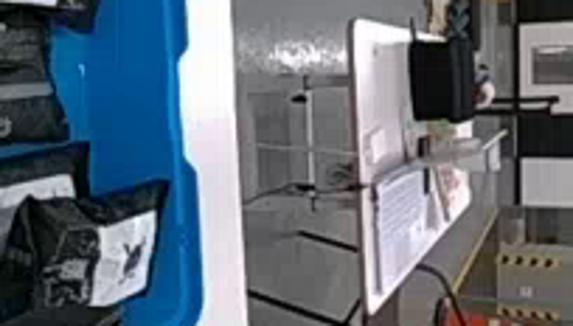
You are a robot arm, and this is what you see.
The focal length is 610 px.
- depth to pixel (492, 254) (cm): 796.0
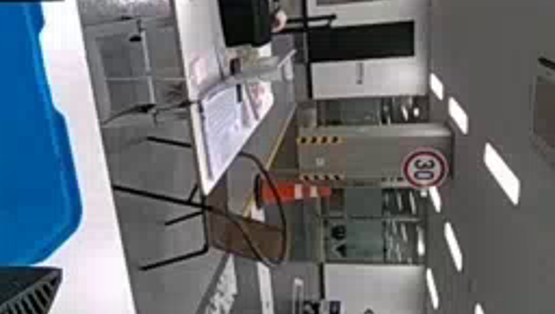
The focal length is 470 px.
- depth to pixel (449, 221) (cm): 820.6
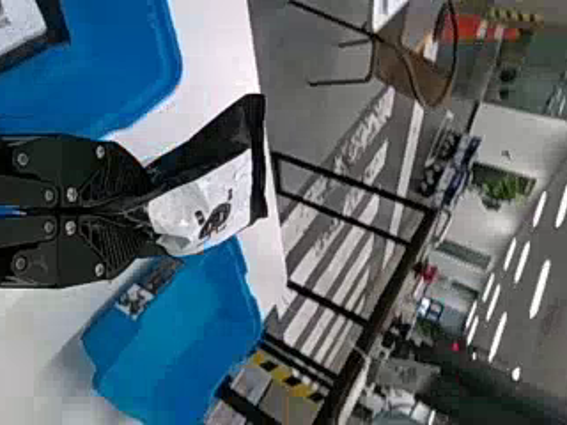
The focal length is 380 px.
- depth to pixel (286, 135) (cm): 230.6
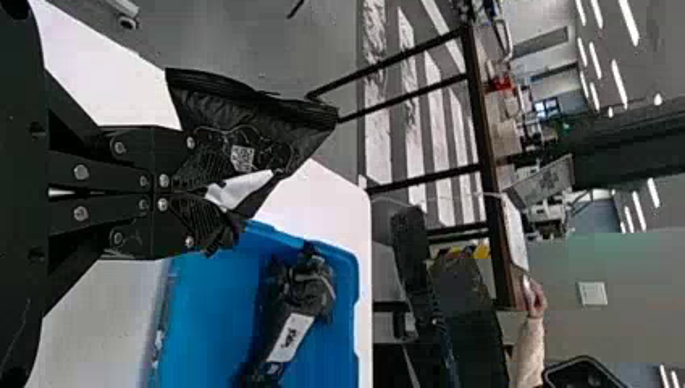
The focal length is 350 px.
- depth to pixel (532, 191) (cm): 129.2
